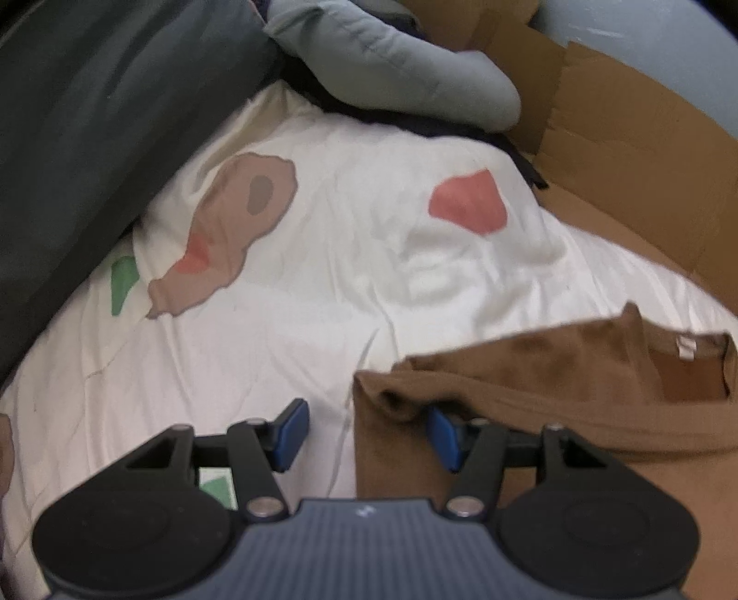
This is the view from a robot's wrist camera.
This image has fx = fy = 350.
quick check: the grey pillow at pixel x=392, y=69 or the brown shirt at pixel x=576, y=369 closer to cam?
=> It looks like the brown shirt is nearer.
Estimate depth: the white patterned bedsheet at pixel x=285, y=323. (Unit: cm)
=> It's about 19.4 cm away.
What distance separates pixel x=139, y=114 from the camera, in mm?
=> Its depth is about 172 mm.
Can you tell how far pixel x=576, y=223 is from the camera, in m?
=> Roughly 0.341 m from the viewpoint.
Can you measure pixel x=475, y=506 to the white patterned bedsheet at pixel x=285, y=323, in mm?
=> That's roughly 156 mm.
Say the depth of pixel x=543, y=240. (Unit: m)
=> Depth: 0.250 m.
